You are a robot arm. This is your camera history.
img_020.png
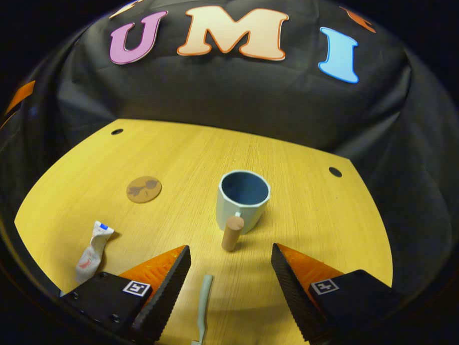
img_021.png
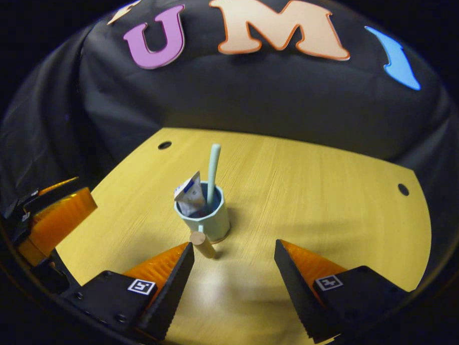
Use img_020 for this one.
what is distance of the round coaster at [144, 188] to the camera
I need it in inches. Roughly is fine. 13 in
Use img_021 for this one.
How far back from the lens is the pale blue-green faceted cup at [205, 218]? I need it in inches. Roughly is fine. 8 in
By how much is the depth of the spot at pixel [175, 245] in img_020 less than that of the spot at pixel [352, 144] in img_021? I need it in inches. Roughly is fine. 8 in
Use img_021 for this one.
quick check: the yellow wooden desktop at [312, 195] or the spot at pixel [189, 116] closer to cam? The yellow wooden desktop at [312, 195]
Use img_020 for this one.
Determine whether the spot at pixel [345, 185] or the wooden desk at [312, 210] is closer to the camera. The wooden desk at [312, 210]
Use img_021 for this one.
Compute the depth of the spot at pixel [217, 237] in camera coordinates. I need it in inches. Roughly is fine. 11 in
